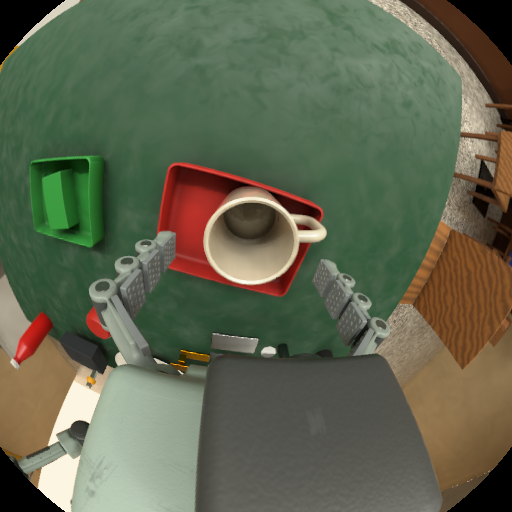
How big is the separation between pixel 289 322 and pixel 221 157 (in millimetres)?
288

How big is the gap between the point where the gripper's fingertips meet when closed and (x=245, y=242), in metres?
0.09

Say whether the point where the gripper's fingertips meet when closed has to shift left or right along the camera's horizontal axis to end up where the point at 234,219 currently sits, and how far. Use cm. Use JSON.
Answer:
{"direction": "left", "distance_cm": 2.0}

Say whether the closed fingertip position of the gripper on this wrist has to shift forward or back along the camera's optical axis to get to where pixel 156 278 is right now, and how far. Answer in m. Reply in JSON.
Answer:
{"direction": "back", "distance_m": 0.038}

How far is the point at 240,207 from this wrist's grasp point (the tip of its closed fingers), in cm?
9.6

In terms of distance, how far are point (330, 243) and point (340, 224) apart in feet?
0.10

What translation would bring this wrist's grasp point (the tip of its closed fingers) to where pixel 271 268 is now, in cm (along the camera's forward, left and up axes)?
(2.5, -2.0, -1.0)

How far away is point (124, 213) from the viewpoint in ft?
0.74

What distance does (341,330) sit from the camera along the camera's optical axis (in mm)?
106

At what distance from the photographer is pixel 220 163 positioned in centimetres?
20.8

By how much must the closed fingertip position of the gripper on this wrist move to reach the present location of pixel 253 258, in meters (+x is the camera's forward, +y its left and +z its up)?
(0.051, -0.003, -0.001)

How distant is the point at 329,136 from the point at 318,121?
0.077 ft

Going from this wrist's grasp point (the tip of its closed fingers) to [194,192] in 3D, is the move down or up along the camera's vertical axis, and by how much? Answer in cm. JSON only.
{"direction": "up", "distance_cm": 8.0}

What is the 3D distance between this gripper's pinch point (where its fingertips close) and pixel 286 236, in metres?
0.05

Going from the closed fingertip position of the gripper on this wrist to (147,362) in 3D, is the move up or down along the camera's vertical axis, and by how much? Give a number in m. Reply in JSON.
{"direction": "down", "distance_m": 0.036}

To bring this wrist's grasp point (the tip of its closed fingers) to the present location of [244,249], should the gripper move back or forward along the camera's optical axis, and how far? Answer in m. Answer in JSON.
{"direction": "forward", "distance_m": 0.068}

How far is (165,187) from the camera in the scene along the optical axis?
184 millimetres

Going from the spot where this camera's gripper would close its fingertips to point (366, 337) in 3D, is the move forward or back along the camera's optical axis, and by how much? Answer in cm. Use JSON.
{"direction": "back", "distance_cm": 7.1}

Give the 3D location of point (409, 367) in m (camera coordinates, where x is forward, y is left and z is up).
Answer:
(2.352, -2.873, -2.087)

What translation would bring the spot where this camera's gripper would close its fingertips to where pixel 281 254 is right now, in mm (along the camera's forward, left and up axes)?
(28, -30, 3)
